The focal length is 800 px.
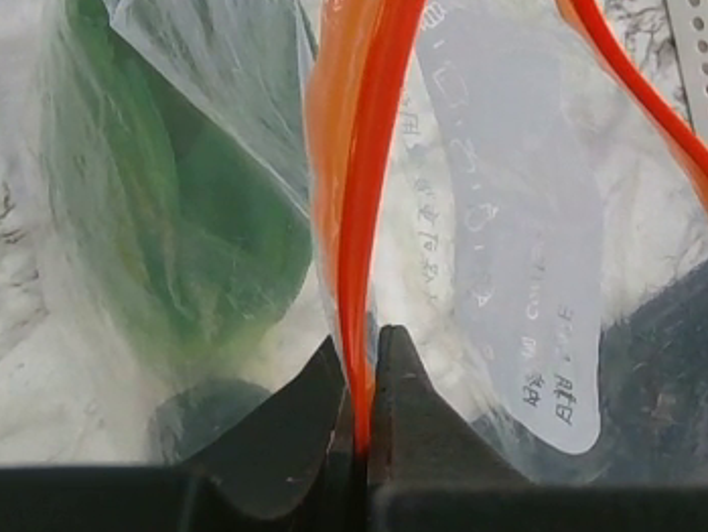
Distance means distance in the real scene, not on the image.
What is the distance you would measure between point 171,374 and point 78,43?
0.13 meters

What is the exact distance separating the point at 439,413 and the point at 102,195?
0.23m

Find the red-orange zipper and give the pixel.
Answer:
(360, 112)

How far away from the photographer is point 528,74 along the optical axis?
0.43 meters

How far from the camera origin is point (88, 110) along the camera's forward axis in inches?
11.45

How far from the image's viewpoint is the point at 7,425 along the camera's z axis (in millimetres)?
316

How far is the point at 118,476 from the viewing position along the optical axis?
3.5 centimetres

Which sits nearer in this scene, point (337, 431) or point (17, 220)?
point (337, 431)

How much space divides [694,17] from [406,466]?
47.7 centimetres

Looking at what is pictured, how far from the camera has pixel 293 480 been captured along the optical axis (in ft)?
0.25

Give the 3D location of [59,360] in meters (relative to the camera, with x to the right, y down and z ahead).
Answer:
(-0.116, 0.037, 0.323)

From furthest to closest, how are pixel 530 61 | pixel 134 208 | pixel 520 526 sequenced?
1. pixel 530 61
2. pixel 134 208
3. pixel 520 526

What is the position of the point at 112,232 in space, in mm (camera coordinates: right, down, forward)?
(-92, -13, 309)

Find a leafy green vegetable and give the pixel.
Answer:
[167, 153]

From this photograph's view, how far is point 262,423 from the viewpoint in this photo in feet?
0.31

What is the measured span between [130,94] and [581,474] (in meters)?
0.37

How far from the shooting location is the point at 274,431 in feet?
0.30

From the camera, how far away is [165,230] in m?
0.30

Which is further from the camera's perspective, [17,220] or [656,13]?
[656,13]
